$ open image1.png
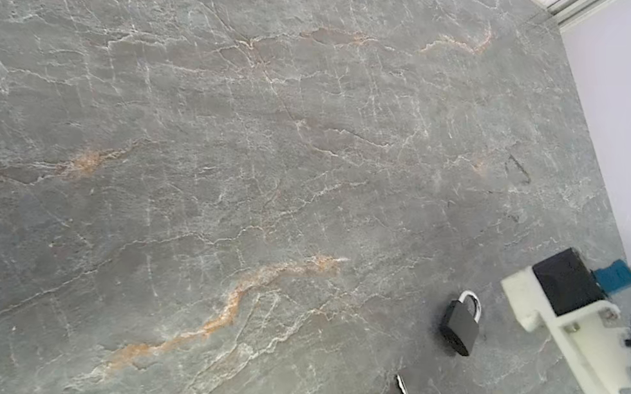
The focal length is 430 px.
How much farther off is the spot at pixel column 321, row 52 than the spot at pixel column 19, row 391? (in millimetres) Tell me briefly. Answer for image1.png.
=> About 189 mm further away.
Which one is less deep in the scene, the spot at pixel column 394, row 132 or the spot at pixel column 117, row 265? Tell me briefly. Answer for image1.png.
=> Closer: the spot at pixel column 117, row 265
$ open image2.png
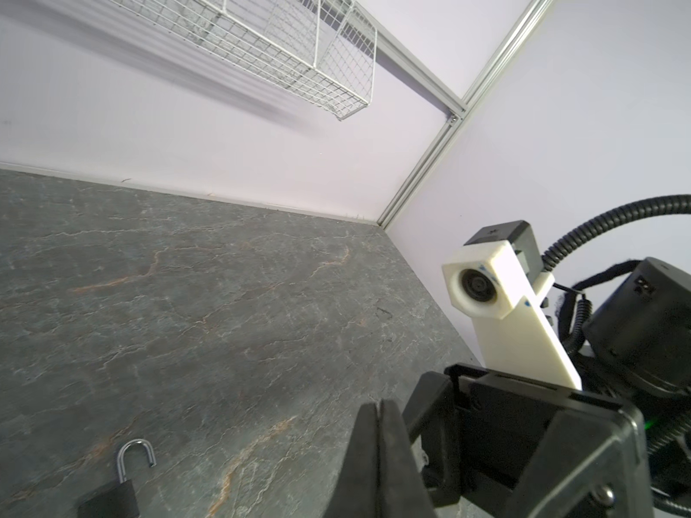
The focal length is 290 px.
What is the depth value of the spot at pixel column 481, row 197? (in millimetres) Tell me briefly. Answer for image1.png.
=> Around 456 mm.
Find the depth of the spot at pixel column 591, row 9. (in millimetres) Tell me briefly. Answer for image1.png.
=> Roughly 730 mm.
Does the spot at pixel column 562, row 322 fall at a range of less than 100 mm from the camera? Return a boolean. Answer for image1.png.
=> false
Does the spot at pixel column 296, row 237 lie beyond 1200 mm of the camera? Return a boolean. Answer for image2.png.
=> false
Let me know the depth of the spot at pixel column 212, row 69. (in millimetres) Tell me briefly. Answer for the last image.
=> About 476 mm from the camera.
